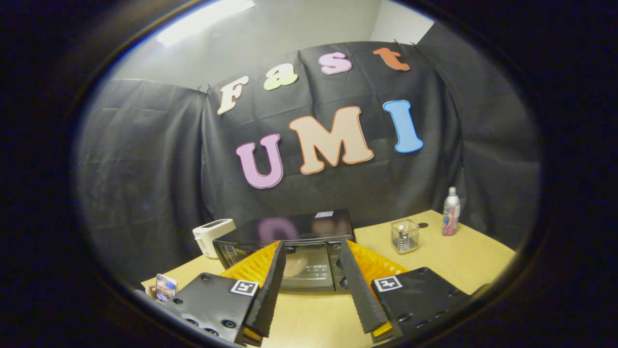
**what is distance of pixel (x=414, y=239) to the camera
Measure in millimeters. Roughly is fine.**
376

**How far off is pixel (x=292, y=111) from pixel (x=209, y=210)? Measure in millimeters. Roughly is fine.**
888

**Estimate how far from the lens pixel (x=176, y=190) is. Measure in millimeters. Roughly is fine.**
716

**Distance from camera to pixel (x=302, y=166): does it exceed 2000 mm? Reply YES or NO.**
NO

